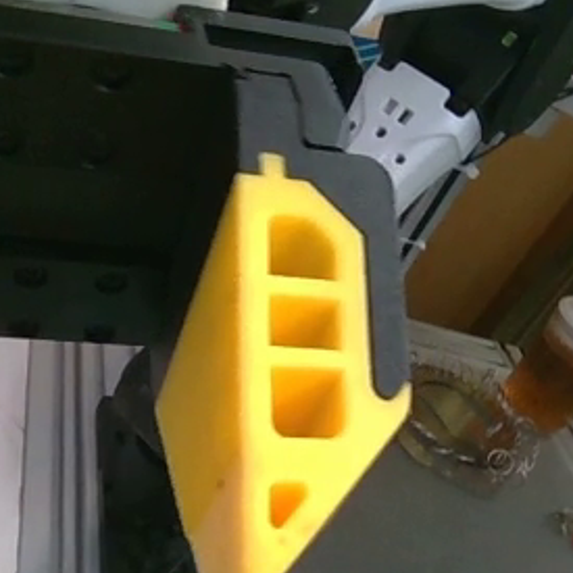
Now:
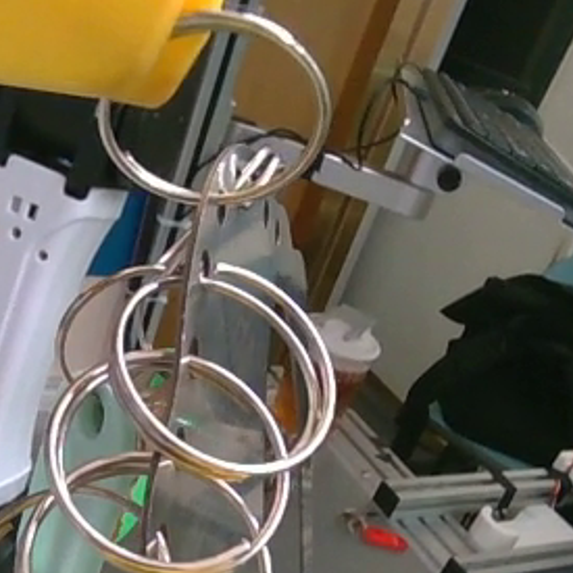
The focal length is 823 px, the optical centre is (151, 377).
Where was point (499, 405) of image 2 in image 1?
out of view
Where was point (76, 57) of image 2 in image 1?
moved
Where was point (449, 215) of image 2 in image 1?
out of view
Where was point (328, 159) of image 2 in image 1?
out of view
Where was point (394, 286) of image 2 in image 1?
out of view
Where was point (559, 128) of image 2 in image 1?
out of view
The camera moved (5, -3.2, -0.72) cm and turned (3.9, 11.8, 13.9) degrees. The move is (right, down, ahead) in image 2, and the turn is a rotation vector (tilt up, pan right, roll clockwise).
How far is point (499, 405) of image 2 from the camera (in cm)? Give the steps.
In image 1: out of view, so can't triangulate
Estimated depth ≈ 175.7 cm
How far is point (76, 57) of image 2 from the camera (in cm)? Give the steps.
In image 1: it moved, so can't triangulate
Estimated depth ≈ 7.1 cm
